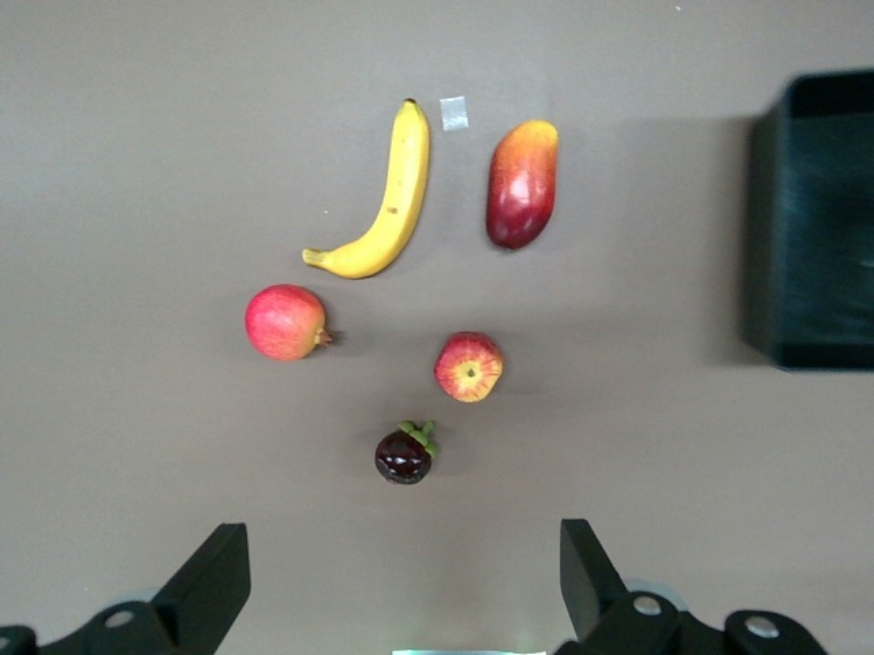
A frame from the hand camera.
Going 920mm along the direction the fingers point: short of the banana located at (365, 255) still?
nope
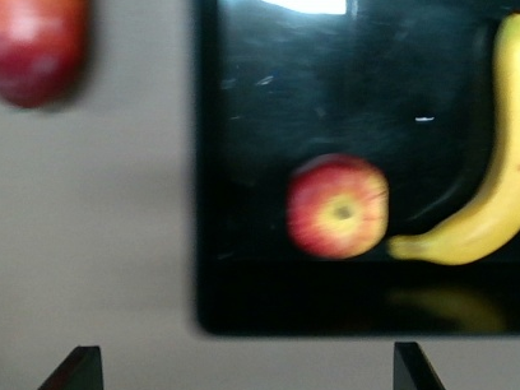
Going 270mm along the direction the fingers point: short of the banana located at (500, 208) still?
nope
